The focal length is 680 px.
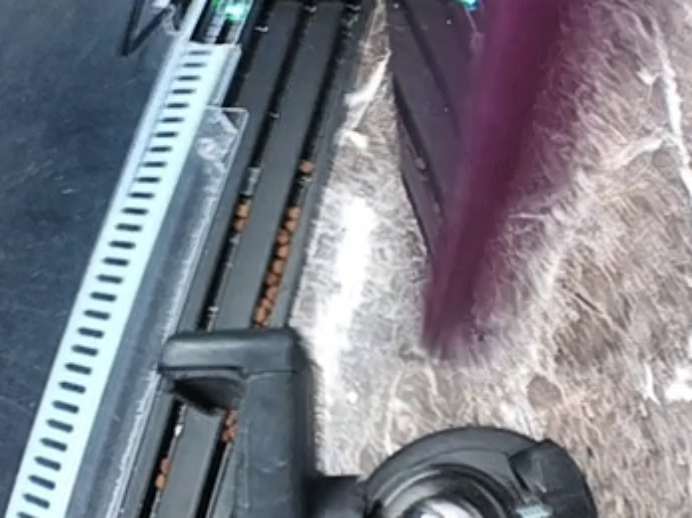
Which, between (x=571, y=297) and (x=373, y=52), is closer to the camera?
(x=571, y=297)

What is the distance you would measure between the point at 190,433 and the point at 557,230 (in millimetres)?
209

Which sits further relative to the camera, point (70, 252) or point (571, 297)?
point (70, 252)

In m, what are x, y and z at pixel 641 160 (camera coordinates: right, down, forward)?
(0.157, -0.052, 0.339)

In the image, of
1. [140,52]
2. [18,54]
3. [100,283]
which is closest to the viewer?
[100,283]

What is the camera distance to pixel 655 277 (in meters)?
0.31

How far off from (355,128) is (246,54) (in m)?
0.10

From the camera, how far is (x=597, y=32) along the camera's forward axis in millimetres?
379

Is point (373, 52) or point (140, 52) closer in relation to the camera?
point (373, 52)

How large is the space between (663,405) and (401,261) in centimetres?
14.6

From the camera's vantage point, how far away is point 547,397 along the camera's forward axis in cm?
30.1

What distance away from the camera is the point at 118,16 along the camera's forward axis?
46.7cm

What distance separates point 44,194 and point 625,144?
0.35 metres

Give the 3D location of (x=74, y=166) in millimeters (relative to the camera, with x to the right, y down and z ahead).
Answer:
(-174, -60, 413)

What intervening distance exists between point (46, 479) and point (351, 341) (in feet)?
0.59

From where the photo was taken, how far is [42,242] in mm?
392

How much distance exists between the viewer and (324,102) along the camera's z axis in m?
0.40

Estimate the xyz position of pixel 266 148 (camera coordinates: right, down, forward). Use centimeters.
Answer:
(-4.6, -6.5, 39.4)

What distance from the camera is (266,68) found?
415mm

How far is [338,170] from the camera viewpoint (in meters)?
0.37

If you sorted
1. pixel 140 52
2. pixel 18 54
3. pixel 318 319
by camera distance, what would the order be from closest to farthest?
pixel 318 319
pixel 140 52
pixel 18 54

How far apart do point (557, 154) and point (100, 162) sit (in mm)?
273

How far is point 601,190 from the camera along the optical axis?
33.7cm
